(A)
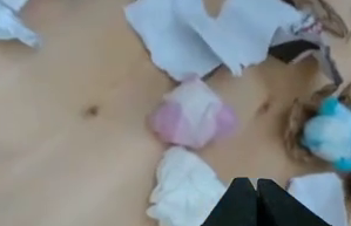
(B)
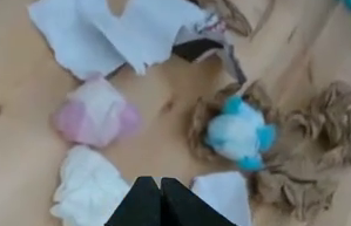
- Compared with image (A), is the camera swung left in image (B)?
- no
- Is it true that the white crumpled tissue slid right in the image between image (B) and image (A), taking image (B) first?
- yes
